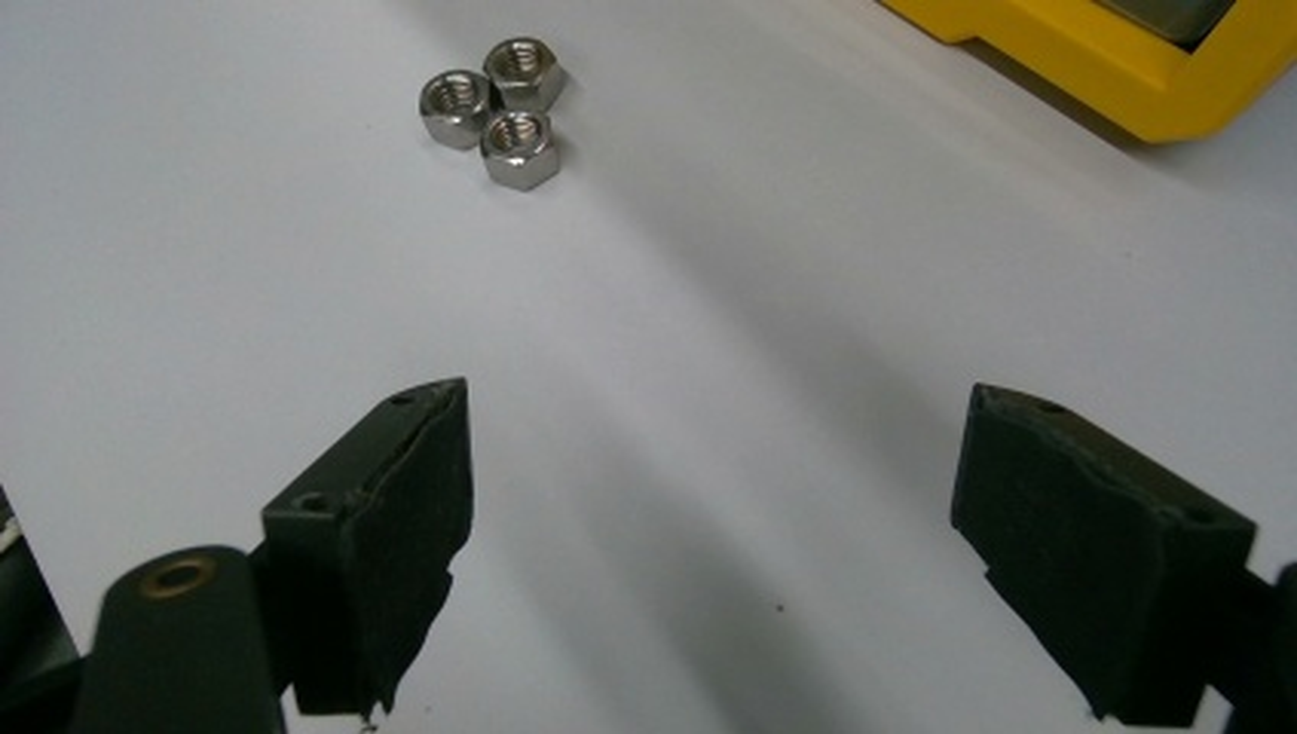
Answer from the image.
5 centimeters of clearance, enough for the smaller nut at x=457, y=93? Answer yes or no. Yes
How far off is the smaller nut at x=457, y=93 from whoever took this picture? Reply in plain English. The depth is 20.5 centimeters.
